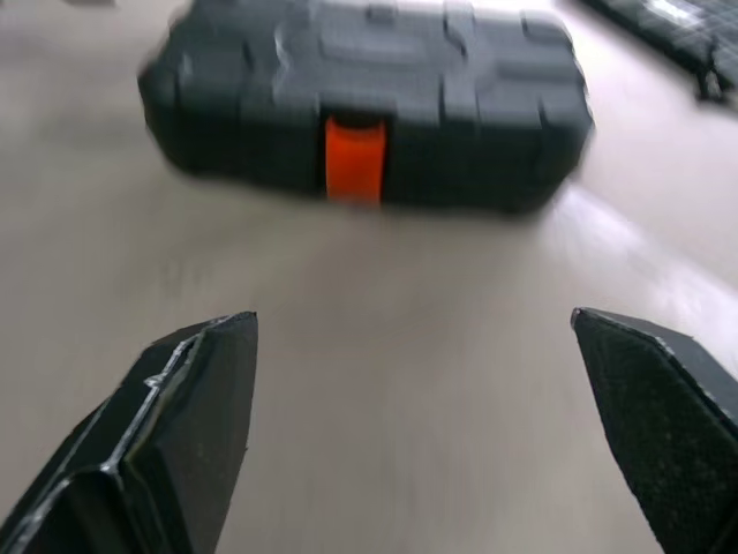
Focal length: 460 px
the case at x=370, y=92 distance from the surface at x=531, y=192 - 10.1 cm
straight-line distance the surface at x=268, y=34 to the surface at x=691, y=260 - 26.2 cm
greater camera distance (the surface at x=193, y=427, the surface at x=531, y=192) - the surface at x=531, y=192
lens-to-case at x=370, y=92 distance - 23.2 cm
